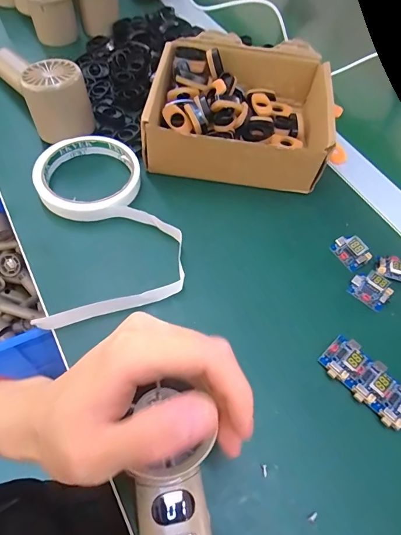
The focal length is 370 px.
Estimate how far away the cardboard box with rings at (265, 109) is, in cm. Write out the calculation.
Endpoints: (140, 121), (335, 121)
Physical size: about 19.4 cm
Apparent size = 335 - 140 = 195 px
Depth = focal length * physical size / apparent size = 370 * 19.4 / 195 = 36.8 cm
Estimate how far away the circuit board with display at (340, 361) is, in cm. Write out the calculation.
Endpoints: (328, 346), (361, 374)
Physical size: about 3.1 cm
Apparent size = sqrt((361 - 328)^2 + (374 - 346)^2) = 43 px
Depth = focal length * physical size / apparent size = 370 * 3.1 / 43 = 26.7 cm
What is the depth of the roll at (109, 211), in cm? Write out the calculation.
Endpoints: (103, 136), (103, 316)
Physical size: about 15.2 cm
Apparent size = 316 - 136 = 180 px
Depth = focal length * physical size / apparent size = 370 * 15.2 / 180 = 31.2 cm
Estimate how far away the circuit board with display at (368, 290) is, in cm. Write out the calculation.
Endpoints: (353, 276), (388, 300)
Physical size: about 3.4 cm
Apparent size = sqrt((388 - 353)^2 + (300 - 276)^2) = 42 px
Depth = focal length * physical size / apparent size = 370 * 3.4 / 42 = 30.0 cm
